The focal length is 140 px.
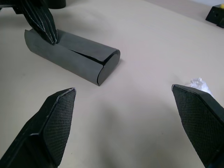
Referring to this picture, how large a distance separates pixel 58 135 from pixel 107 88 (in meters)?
0.142

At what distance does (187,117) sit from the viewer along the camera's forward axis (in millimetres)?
81

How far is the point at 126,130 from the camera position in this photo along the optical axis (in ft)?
0.519

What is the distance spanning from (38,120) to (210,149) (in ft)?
0.256

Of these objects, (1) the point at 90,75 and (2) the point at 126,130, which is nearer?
(2) the point at 126,130

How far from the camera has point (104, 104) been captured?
18.5 cm

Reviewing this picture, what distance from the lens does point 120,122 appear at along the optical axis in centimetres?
16.5

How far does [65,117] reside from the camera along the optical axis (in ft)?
0.261

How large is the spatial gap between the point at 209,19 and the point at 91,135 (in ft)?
1.668

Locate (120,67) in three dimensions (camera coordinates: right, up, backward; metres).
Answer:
(0.018, 0.027, -0.244)

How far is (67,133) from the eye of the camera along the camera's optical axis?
0.081 m

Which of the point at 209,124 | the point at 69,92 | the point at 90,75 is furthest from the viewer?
the point at 90,75

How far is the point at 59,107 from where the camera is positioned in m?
0.073

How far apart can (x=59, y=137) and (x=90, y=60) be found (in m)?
0.146

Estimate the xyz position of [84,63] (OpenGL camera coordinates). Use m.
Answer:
(-0.038, 0.028, -0.205)

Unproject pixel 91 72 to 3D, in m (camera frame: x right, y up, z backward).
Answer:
(-0.028, 0.014, -0.202)

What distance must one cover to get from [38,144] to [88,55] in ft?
0.539

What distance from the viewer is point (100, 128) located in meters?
0.158

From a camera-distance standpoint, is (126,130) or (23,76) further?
(23,76)

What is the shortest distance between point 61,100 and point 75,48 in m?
0.159

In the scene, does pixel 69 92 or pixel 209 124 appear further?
pixel 69 92

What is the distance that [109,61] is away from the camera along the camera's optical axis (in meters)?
0.209

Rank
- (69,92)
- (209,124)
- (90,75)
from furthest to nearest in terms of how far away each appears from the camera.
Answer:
(90,75), (69,92), (209,124)
